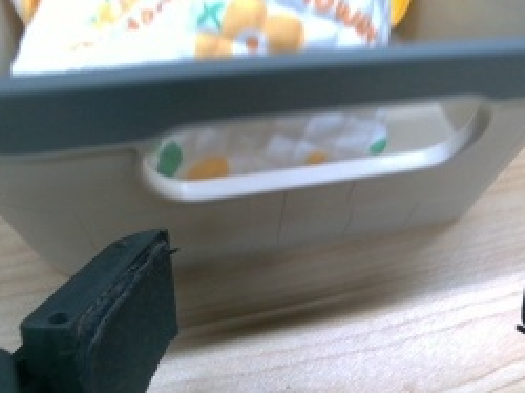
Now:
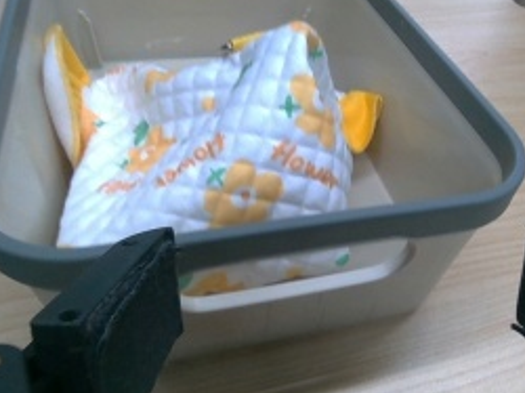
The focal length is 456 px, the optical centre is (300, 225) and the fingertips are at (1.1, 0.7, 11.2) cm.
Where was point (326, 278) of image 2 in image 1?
[361, 162]
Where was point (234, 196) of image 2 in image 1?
[236, 43]
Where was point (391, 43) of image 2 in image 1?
out of view
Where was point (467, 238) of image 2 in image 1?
out of view
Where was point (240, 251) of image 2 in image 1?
[247, 103]
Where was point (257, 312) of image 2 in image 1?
[268, 206]
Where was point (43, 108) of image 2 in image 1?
out of view
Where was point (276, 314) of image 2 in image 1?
[293, 211]
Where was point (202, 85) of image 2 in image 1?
out of view
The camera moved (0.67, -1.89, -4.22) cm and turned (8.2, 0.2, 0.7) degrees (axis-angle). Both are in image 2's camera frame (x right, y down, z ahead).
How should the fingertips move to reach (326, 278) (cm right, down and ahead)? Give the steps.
Match in image 1: (361, 162)
Lens distortion: small
Corrected for the turn = (361, 162) rotated by (-8.2, -0.2, -0.7) degrees = (358, 227)
Disparity in y = 227 - 278 = -51 px
Pixels from centre = 227 - 225 = 2 px
Depth = (focal length * move down - pixels from centre * move ahead) / disparity = (456 * (-1.89) - 2 * (-4.22)) / (-51) = (-861.84 - (-8.44)) / (-51) = -853.4 / (-51) = 16.7 cm
Right of the camera = (x - centre x) * depth / focal length = (326 - 300) * 16.7 / 456 = 1.0 cm
Down from the camera = (y - centre y) * depth / focal length = (278 - 225) * 16.7 / 456 = 1.9 cm
From the fingertips = (right, down, depth) - fingertips = (1.0, 1.9, 16.7) - (1.1, 0.7, 11.2) = (-0.1, 1.2, 5.5) cm
Between the fingers? no
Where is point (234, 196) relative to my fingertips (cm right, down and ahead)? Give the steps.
Match in image 1: (236, 43)
Lens distortion: small
Corrected for the turn = (236, 43) rotated by (-8.2, -0.2, -0.7) degrees = (236, 116)
Disparity in y = 116 - 196 = -80 px
Pixels from centre = 116 - 225 = -109 px
Depth = (focal length * move down - pixels from centre * move ahead) / disparity = (456 * (-1.89) - (-109) * (-4.22)) / (-80) = (-861.84 - 459.98) / (-80) = -1321.82 / (-80) = 16.5 cm
Right of the camera = (x - centre x) * depth / focal length = (234 - 300) * 16.5 / 456 = -2.4 cm
Down from the camera = (y - centre y) * depth / focal length = (196 - 225) * 16.5 / 456 = -1.0 cm
From the fingertips = (right, down, depth) - fingertips = (-2.4, -1.0, 16.5) - (1.1, 0.7, 11.2) = (-3.5, -1.7, 5.3) cm
Between the fingers? no
